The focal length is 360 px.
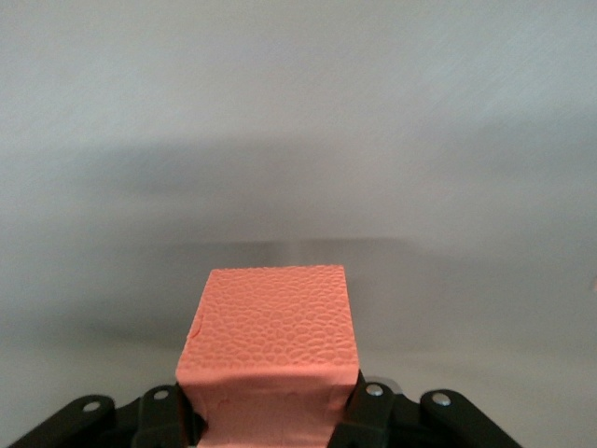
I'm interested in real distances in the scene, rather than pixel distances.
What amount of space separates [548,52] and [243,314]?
0.659 feet

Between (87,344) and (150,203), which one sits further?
(87,344)

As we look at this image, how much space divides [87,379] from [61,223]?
0.127 meters

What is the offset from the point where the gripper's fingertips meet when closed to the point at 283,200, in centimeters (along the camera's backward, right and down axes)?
(-5.8, 0.0, -7.5)

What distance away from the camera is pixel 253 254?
0.768 feet

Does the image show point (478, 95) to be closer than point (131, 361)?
Yes

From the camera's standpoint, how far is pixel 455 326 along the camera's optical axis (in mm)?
232

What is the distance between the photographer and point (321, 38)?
0.641 feet

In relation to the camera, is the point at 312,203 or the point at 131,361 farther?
the point at 131,361

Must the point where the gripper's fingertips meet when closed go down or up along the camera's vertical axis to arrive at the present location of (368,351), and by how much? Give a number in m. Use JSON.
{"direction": "down", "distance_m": 0.026}

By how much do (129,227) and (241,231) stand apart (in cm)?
7.7

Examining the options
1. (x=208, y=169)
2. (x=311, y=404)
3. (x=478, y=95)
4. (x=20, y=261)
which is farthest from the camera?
(x=20, y=261)

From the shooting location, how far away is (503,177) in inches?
8.06

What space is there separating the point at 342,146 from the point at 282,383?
0.139 m

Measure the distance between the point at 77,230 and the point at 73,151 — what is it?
5.3 cm

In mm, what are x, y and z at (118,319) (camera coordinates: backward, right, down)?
(-261, -132, 69)

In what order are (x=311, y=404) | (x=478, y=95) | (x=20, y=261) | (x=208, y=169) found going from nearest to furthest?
(x=311, y=404)
(x=478, y=95)
(x=208, y=169)
(x=20, y=261)

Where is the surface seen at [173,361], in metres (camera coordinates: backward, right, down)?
(-0.263, -0.093, 0.100)

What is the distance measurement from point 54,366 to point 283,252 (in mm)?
210

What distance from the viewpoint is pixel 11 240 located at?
25.4 centimetres

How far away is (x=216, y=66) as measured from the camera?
0.206 meters

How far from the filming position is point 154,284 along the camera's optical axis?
0.249 metres

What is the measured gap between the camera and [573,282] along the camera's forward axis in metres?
0.215

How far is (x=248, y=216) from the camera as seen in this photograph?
22.8cm

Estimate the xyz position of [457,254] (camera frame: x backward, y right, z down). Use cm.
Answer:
(-21.9, 9.6, 1.8)

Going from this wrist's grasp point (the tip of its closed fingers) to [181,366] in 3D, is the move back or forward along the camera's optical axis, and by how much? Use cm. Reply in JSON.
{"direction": "back", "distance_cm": 4.6}

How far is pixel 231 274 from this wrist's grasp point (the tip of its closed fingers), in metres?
0.043
